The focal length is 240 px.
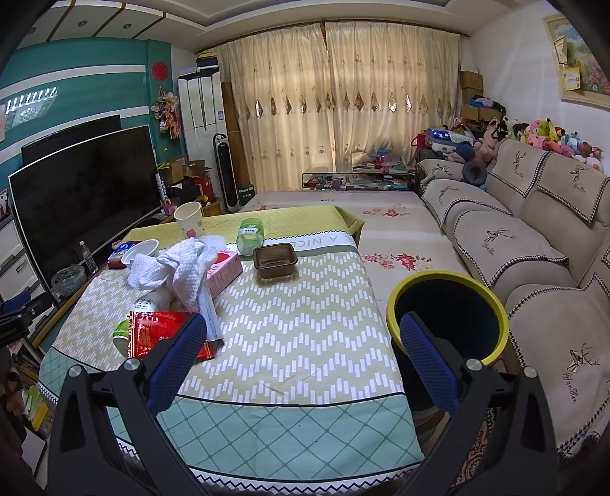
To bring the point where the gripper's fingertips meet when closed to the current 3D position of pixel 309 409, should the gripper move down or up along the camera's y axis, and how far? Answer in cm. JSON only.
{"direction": "down", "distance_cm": 12.1}

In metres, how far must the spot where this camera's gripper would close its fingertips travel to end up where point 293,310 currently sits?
0.194

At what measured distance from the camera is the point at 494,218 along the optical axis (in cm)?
100.0

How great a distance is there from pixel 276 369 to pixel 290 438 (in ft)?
0.276

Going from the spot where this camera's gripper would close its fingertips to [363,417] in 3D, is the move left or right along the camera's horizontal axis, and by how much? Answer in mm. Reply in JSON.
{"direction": "right", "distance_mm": 58}

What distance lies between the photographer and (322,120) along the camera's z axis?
254.9cm

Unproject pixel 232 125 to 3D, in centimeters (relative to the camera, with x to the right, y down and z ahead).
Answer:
(-87.8, -155.1, 253.7)

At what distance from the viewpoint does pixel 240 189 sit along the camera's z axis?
2748mm

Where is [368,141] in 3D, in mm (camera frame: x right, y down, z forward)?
(804, -1316, 2566)

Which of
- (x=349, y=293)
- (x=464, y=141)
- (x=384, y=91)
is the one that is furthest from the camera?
(x=384, y=91)

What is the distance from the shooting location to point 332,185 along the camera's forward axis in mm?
2562

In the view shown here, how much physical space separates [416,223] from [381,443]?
1763mm

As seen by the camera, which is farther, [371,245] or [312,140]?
[312,140]

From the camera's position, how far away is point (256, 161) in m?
2.874

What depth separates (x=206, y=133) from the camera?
2301 mm

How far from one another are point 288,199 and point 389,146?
1415 millimetres

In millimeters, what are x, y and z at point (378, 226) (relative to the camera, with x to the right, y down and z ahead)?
(555, -173, 1668)

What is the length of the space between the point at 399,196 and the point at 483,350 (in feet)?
6.960

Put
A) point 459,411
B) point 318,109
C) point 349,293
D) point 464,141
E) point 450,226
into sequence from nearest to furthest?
point 459,411
point 349,293
point 450,226
point 464,141
point 318,109

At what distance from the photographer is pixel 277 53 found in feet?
6.849

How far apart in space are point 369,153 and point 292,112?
1.064 m

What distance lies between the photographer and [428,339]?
81 mm

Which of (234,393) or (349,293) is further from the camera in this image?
(349,293)

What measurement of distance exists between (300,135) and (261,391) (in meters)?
2.916

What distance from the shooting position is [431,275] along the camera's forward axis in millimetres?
412

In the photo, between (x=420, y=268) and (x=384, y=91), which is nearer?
(x=420, y=268)

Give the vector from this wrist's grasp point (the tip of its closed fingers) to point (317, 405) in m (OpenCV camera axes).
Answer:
(0.013, 0.118, 0.067)
